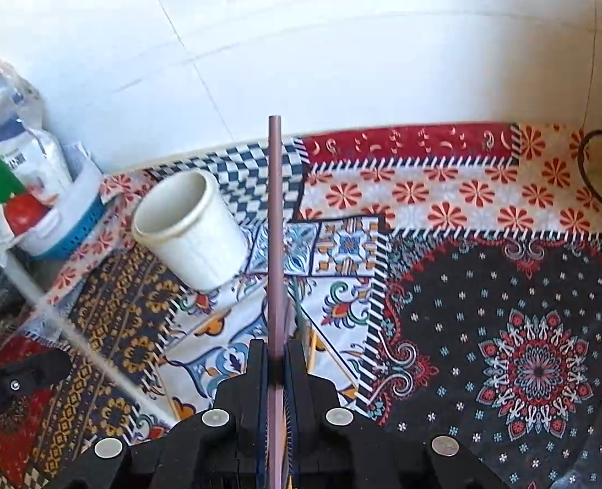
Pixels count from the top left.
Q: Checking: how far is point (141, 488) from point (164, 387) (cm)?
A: approximately 26.0 cm
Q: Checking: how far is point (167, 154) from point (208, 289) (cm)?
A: approximately 23.9 cm
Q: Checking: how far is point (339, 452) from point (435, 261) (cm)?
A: approximately 25.3 cm
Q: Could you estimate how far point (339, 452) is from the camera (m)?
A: approximately 0.064 m
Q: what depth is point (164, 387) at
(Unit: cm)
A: approximately 27.9 cm
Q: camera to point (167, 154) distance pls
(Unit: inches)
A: approximately 18.0 in
